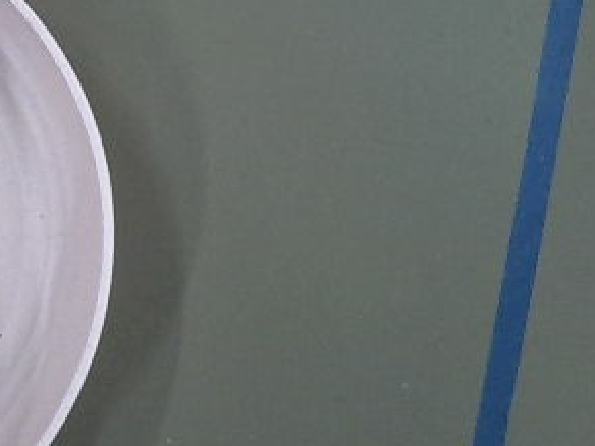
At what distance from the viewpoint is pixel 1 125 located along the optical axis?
0.911 feet

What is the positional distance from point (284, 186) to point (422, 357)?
6.9 centimetres

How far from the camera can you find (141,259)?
292mm

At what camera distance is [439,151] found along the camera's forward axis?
304 mm

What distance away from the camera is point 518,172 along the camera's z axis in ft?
1.01

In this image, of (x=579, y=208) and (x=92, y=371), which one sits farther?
(x=579, y=208)

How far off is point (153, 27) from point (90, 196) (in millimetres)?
60

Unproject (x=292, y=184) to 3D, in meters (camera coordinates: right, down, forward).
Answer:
(-0.002, -0.012, 0.298)

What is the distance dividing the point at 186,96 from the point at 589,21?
0.13m

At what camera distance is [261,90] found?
295 millimetres

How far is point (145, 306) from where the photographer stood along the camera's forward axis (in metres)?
0.29

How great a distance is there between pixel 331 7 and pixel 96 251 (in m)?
0.11

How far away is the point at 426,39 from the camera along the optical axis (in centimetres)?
30.2

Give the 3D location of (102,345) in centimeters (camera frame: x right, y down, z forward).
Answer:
(-6.0, 3.7, 29.1)

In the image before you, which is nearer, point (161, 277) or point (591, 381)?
point (161, 277)

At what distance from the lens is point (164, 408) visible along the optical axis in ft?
0.97

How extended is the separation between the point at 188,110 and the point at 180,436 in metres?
0.10

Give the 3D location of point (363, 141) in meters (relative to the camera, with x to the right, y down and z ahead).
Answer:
(0.021, -0.026, 0.301)

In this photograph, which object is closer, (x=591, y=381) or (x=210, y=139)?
(x=210, y=139)

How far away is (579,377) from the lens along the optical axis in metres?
0.31

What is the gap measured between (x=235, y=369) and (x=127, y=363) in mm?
33
